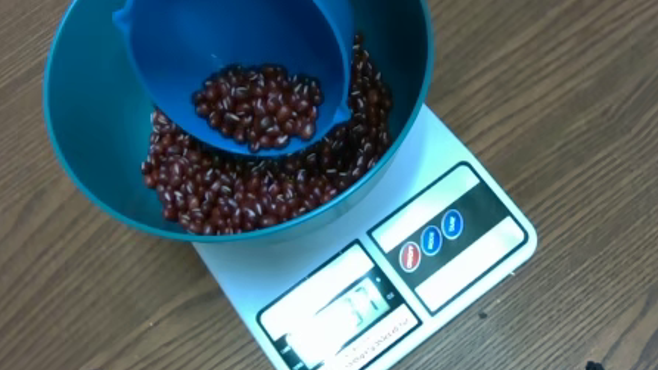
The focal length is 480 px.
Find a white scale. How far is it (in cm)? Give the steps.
Position in the image: (343, 294)
Opposite edges: (254, 335), (488, 173)
Apparent span = √((488 - 254)² + (335 - 173)²) = 285 px
True span ≈ 15.2 cm
Depth = focal length × true span / apparent span = 480 × 15.2 / 285 = 25.6 cm
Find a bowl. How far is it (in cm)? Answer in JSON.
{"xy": [98, 102], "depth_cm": 22.9}
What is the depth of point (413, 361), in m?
0.255
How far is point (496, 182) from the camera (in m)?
0.280
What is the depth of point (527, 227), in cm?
25.5
